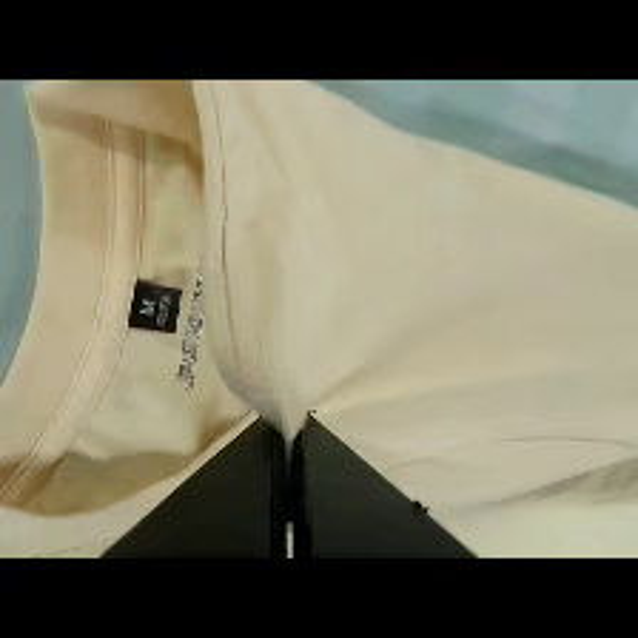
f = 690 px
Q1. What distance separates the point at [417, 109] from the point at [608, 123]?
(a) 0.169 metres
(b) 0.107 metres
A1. (b) 0.107 metres

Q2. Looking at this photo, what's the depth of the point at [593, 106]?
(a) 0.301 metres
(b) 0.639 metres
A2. (a) 0.301 metres

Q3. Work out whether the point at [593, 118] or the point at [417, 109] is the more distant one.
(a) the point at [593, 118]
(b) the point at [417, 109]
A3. (a) the point at [593, 118]

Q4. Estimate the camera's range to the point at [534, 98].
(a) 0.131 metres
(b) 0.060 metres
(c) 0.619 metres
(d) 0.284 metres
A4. (d) 0.284 metres

